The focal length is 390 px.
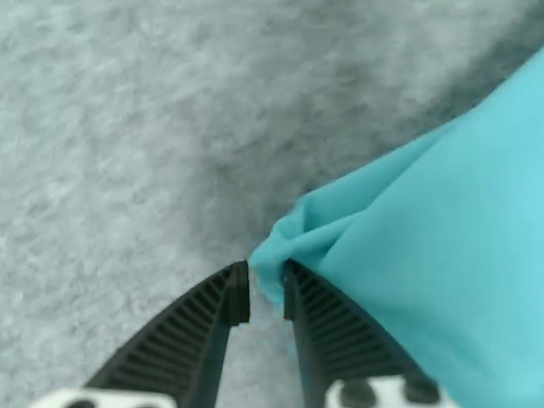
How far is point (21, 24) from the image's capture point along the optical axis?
0.482 feet

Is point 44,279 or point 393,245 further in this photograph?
point 44,279

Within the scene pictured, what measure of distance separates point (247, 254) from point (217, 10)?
0.087 meters

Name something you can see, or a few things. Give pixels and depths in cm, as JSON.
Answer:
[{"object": "teal shirt", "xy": [430, 258], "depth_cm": 11.5}]

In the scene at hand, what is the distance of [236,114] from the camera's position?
0.139 metres

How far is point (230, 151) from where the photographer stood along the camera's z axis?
5.51 inches

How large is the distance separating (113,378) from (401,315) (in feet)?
0.264

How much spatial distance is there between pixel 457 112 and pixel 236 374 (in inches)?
4.66

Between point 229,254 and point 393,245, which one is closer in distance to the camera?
point 393,245

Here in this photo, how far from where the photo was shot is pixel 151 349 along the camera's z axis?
8.9 centimetres

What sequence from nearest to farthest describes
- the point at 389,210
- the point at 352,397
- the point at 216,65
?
1. the point at 352,397
2. the point at 389,210
3. the point at 216,65

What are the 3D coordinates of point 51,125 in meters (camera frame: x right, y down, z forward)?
(-0.081, -0.029, 0.146)

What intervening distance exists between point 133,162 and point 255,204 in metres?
0.047

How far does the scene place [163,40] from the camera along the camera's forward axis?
14.2 cm

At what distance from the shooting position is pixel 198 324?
99 mm

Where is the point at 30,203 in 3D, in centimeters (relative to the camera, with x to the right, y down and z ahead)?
(-9.0, 0.0, 14.8)

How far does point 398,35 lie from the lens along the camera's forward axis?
133mm

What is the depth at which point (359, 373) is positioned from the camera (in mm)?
82
